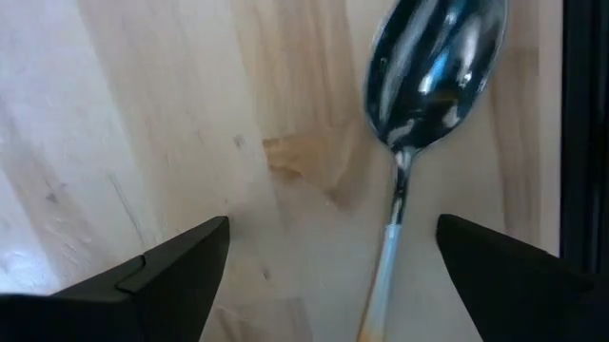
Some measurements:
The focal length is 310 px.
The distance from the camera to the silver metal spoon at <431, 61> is 8.7 cm.
